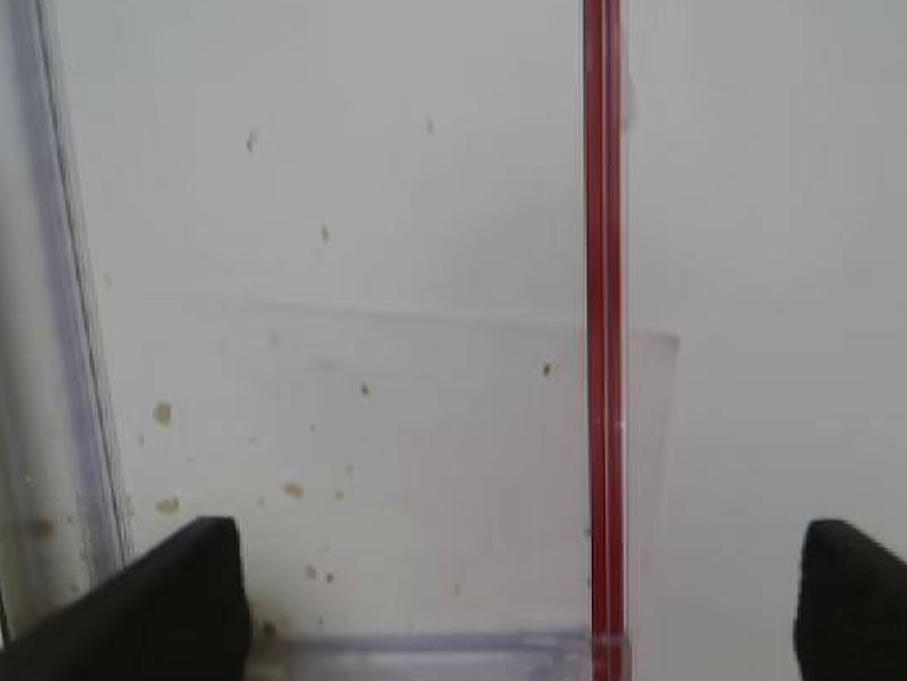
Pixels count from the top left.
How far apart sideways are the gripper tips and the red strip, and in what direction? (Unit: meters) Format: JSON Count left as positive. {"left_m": -0.026}
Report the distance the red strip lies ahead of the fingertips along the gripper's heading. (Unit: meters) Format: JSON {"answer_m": 0.138}
